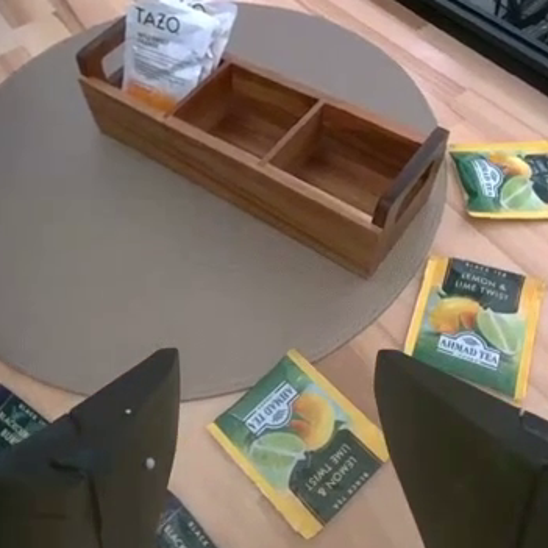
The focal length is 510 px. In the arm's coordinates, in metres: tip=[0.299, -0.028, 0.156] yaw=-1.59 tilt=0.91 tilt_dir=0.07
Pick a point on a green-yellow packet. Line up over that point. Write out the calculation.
Green-yellow packet: at (298, 437)
Going straight down, the gripper lands at: (297, 494)
Error right in the image ≈ 0.002 m
Error up in the image ≈ 0.028 m
Image right, in the arm's axes = (cos(yaw), sin(yaw)) = (cos(-1.59), sin(-1.59)) = (-0.019, -1.000)
Image up, in the arm's axes = (-sin(yaw), cos(yaw)) = (1.000, -0.019)
Move = error right × image right + error up × image up = 0.002 × (-0.019, -1.000) + 0.028 × (1.000, -0.019) = (0.028, -0.003) m
New position = tip + move = (0.299, -0.028) + (0.028, -0.003) = (0.327, -0.031) m
Distance to move = √(0.028² + (-0.003)²) = 0.028 m
Lined up before the move (within 0.02 m)? 0.028 ≥ 0.02, so no
